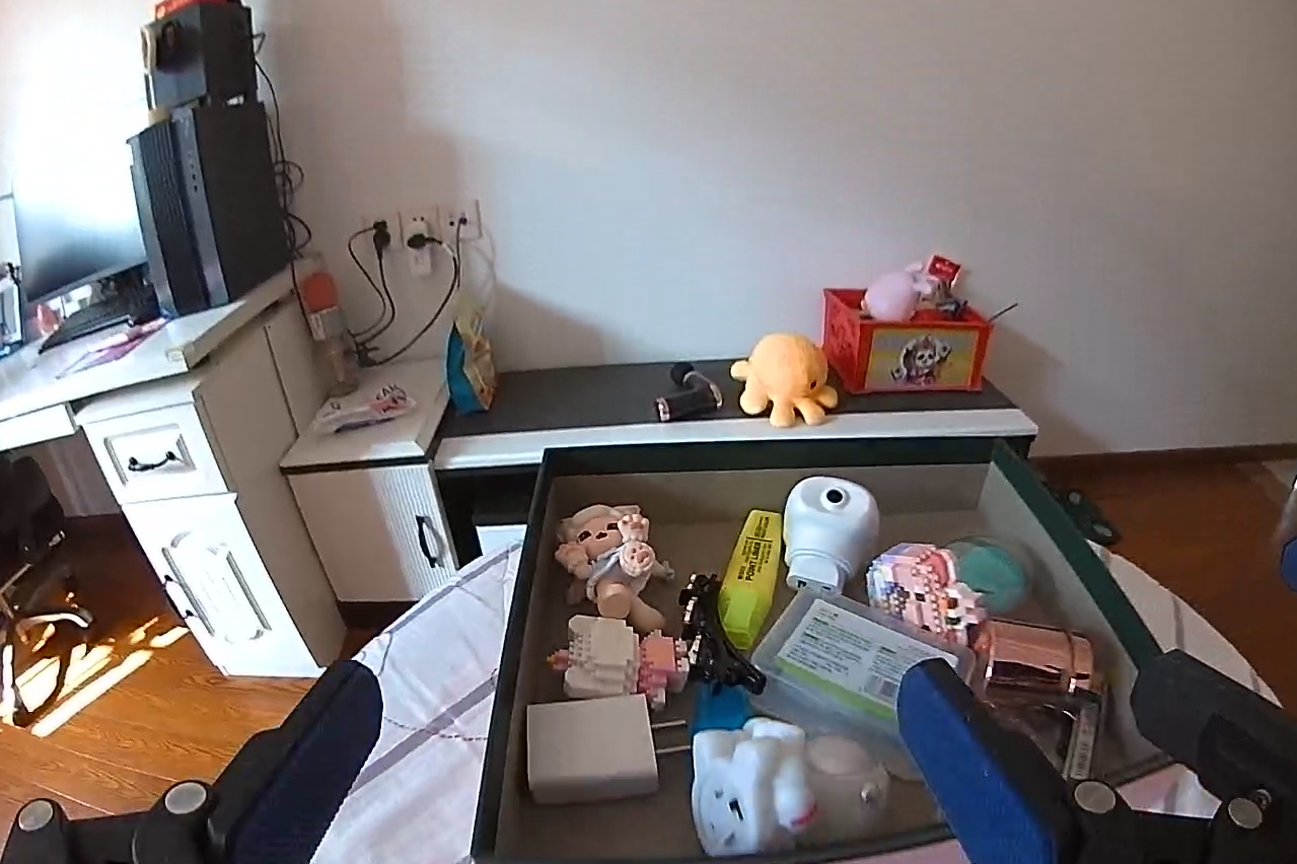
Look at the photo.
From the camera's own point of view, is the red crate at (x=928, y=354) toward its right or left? right
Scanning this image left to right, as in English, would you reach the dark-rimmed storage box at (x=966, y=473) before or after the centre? after
